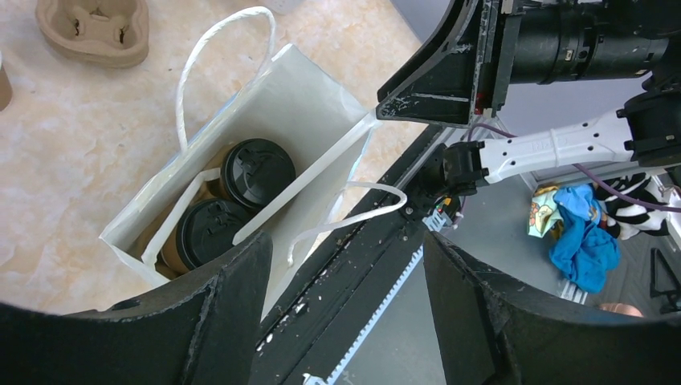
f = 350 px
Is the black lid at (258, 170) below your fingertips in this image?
no
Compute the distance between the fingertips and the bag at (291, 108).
256 mm
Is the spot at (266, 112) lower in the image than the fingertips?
no
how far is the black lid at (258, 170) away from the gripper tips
285 mm
